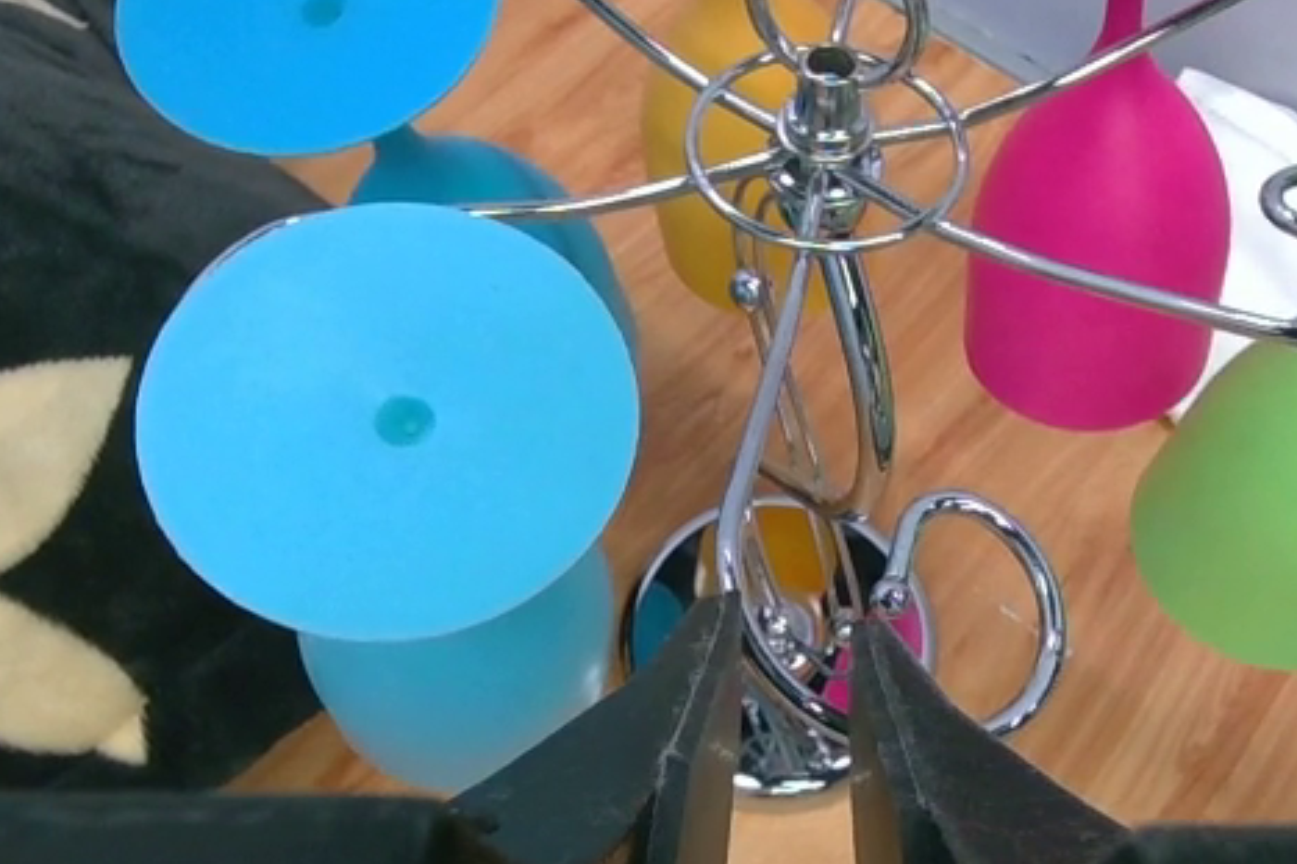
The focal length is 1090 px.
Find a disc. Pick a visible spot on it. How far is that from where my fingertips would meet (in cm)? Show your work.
Where the fingertips would meet: pixel (792, 631), depth ~ 14.9 cm
Disc: pixel (309, 1), depth ~ 21.4 cm
Ahead = object depth - fingertip depth = 21.4 - 14.9 = 6.5 cm
Right of the fingertips ~ -9.7 cm
Down from the fingertips ~ -11.7 cm
Distance = sqrt(ahead**2 + right**2 + down**2) = sqrt(6.5**2 + (-9.7)**2 + (-11.7)**2) = 16.5 cm
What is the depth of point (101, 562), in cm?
32.1
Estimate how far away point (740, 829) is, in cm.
47.0
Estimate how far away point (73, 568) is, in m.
0.317
